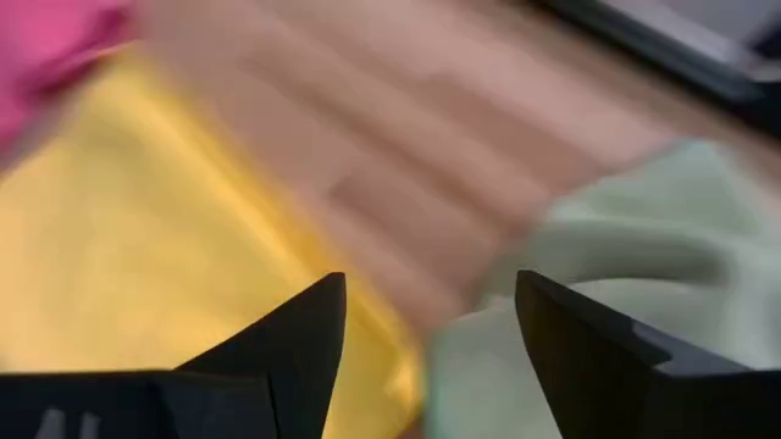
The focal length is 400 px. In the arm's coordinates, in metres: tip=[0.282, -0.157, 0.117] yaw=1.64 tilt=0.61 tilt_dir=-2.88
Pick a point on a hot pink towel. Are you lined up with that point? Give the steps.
Hot pink towel: pixel (57, 32)
Where the gripper would land if lowered vertically: (443, 303)
Gap right in the picture ≈ -0.270 m
Gap up in the picture ≈ 0.189 m
Picture right, in the arm's axes = (cos(yaw), sin(yaw)) = (cos(1.64), sin(1.64)) = (-0.069, 0.998)
Picture up, in the arm's axes = (-sin(yaw), cos(yaw)) = (-0.998, -0.069)
Move = gap right × picture right + gap up × picture up = -0.270 × (-0.069, 0.998) + 0.189 × (-0.998, -0.069) = (-0.170, -0.283) m
Target = tip + move = (0.282, -0.157) + (-0.170, -0.283) = (0.112, -0.440) m
Distance to move = √((-0.170)² + (-0.283)²) = 0.330 m
Lined up (within 0.02 m)? 0.330 ≥ 0.02, so no
